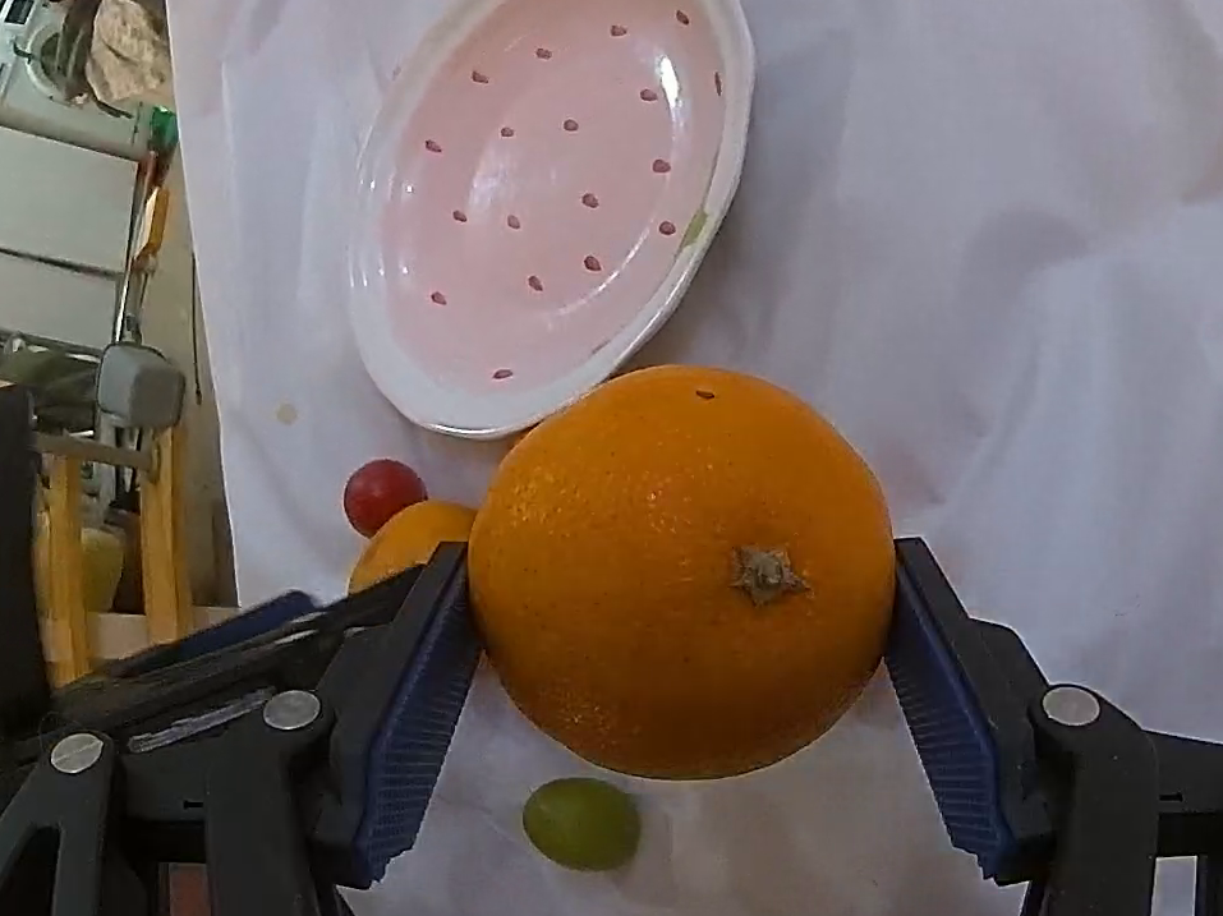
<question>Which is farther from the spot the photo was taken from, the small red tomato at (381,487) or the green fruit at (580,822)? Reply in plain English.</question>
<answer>Ranking the small red tomato at (381,487) and the green fruit at (580,822) by depth, the farther comes out as the small red tomato.</answer>
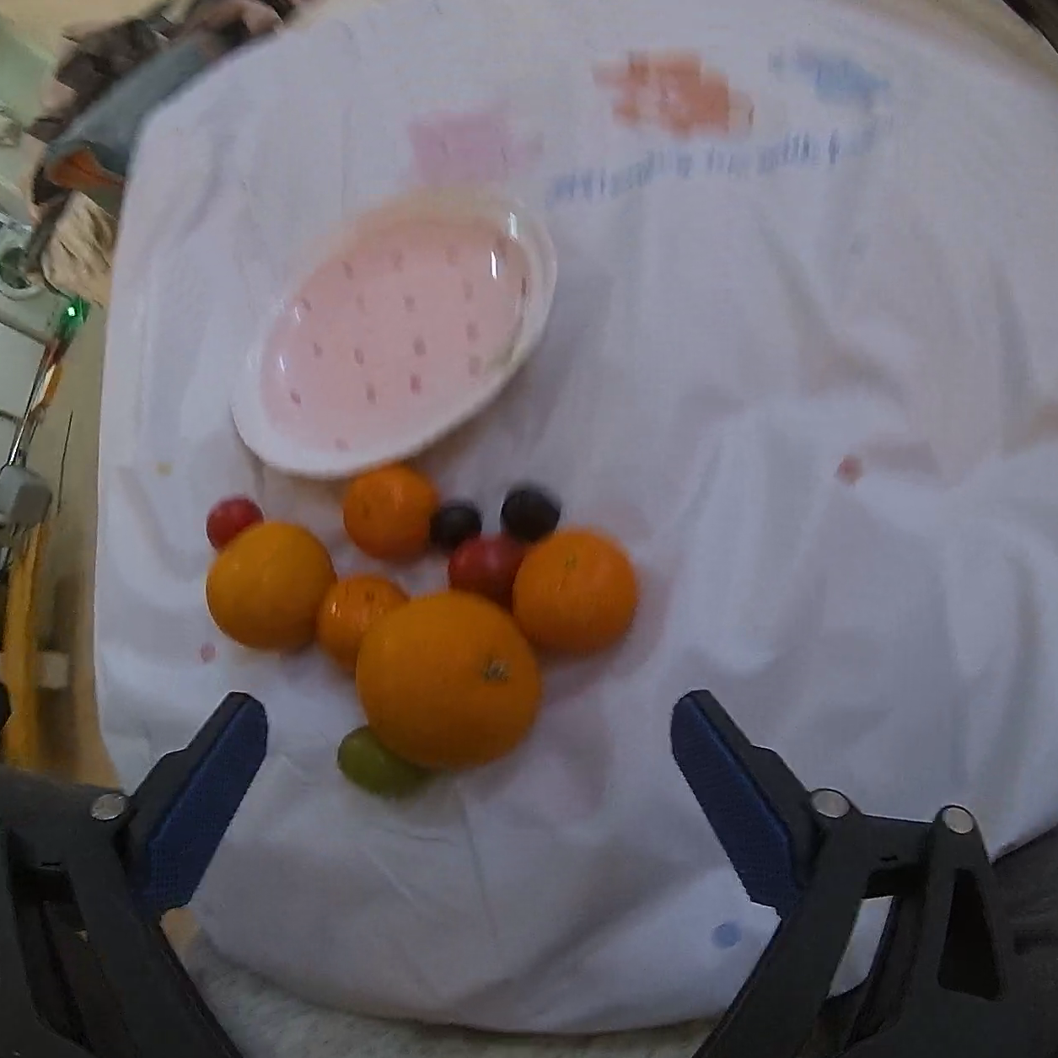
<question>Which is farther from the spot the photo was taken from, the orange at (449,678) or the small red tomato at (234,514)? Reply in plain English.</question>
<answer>Ranking the orange at (449,678) and the small red tomato at (234,514) by depth, the farther comes out as the small red tomato.</answer>
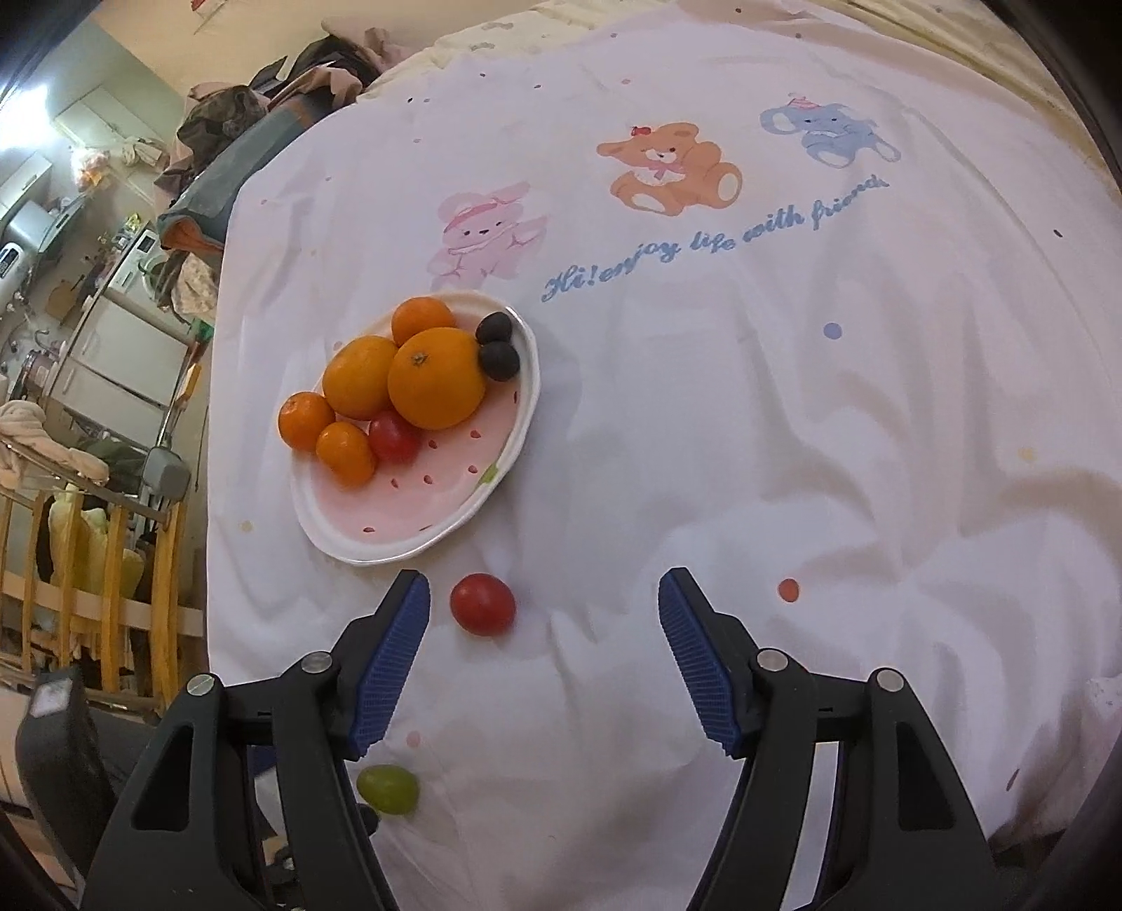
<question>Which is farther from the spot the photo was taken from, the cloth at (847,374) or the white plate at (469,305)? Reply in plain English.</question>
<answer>Ranking the cloth at (847,374) and the white plate at (469,305) by depth, the farther comes out as the white plate.</answer>
